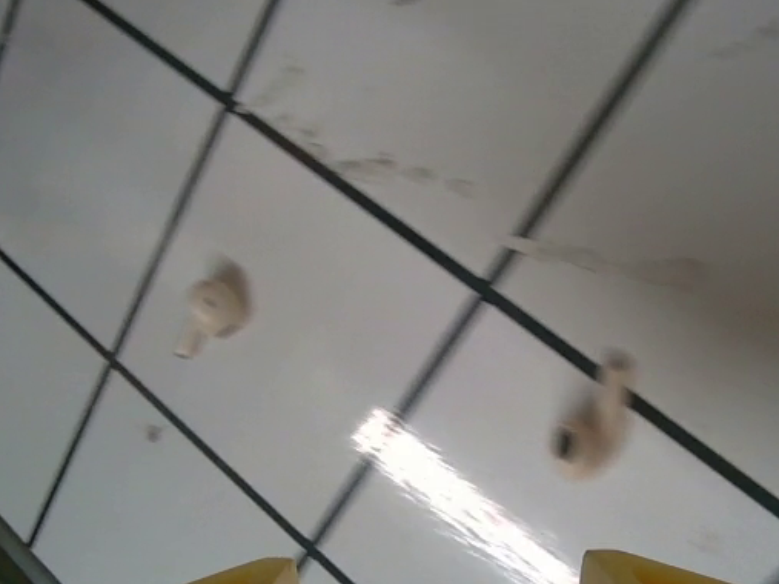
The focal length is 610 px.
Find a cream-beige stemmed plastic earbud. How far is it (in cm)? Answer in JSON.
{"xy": [217, 309], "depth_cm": 18.7}
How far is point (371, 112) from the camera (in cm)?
16.7
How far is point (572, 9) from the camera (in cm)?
14.4
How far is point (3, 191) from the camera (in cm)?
22.8
